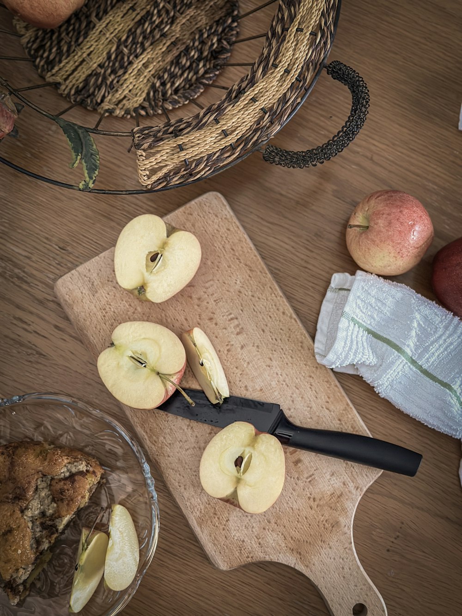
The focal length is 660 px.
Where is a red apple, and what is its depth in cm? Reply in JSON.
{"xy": [389, 233], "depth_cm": 54.4}
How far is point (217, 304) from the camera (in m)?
0.579
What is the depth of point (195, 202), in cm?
58.4
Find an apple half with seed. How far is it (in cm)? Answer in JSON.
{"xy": [243, 467], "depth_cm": 52.9}
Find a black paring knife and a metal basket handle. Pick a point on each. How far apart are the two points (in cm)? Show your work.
Black paring knife: pixel (293, 432), depth ≈ 54.8 cm
Metal basket handle: pixel (342, 133), depth ≈ 54.4 cm
Gap in the image plane ≈ 24.9 cm
Depth gap = 54.8 - 54.4 = 0.4 cm
Distance = √(gap in the image plane² + depth gap²) = √(24.9² + 0.4²) = 24.9 cm
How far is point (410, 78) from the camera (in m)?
0.604
